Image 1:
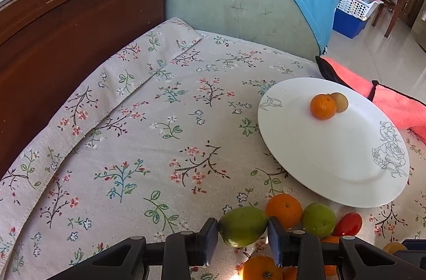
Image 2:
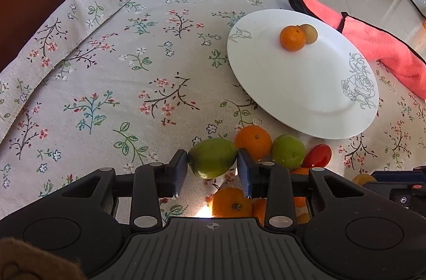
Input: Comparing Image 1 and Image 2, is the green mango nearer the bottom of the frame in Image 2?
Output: no
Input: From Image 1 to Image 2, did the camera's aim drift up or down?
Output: down
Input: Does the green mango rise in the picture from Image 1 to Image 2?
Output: yes
